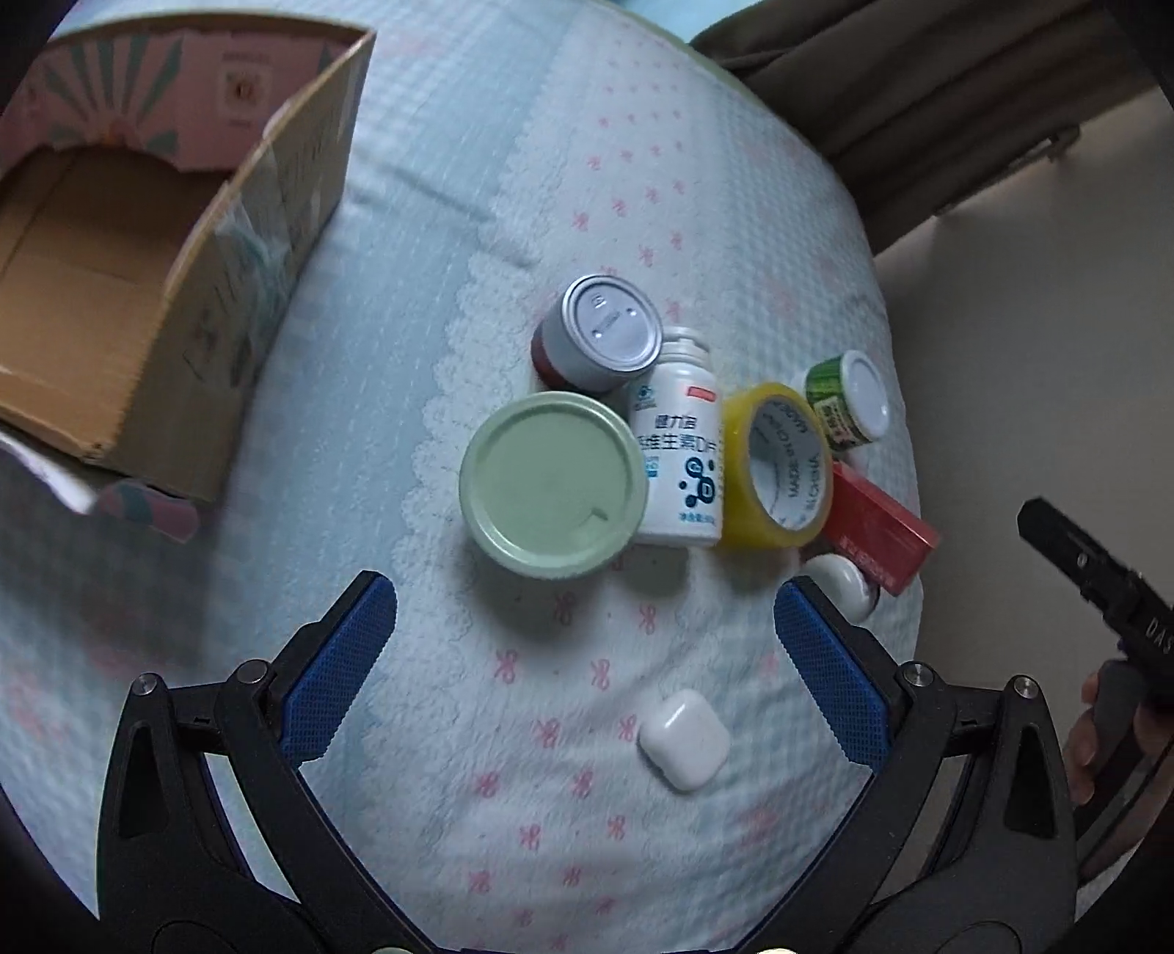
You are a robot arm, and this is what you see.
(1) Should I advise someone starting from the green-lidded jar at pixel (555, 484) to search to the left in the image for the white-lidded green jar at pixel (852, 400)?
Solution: No.
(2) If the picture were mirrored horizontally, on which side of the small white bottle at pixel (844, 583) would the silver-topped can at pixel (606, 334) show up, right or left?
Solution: Right.
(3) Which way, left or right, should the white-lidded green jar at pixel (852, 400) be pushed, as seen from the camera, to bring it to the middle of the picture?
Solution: Left.
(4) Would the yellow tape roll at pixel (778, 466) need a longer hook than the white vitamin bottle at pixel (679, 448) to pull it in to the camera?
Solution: Yes.
